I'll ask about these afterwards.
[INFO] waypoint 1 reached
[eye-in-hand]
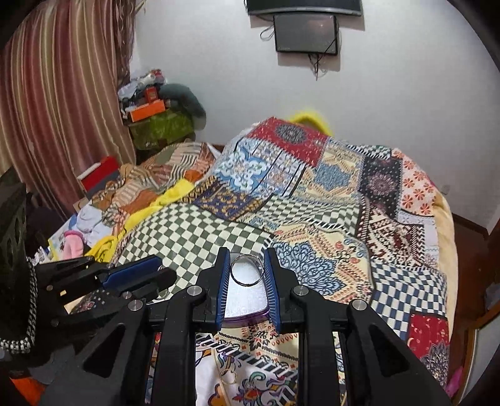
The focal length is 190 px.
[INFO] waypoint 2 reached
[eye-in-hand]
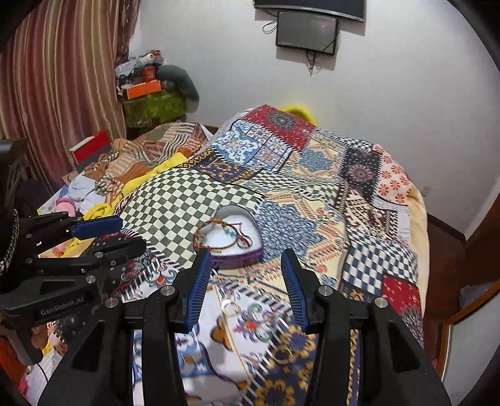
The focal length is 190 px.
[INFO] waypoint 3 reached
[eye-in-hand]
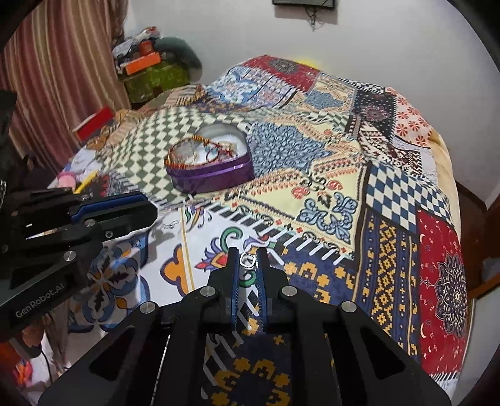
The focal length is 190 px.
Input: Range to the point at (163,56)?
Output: 1.071 metres
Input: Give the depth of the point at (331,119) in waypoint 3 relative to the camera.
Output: 0.292 metres
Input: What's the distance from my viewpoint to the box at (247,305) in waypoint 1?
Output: 0.205 metres
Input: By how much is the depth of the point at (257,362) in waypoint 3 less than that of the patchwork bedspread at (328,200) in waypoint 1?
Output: 0.350 metres
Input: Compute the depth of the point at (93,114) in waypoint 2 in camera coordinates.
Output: 1.184 metres
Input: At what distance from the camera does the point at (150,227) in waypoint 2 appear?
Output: 0.295 metres
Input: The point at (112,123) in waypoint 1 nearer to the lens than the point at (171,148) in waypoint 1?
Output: no
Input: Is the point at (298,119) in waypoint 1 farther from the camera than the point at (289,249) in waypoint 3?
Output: yes
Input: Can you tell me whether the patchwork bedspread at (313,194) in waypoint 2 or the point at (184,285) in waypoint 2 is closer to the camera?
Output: the point at (184,285) in waypoint 2
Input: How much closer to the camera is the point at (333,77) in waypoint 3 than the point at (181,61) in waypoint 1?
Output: 0.779 metres
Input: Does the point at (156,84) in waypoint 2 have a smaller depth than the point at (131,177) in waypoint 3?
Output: no
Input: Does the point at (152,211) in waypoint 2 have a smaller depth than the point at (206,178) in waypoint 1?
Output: yes
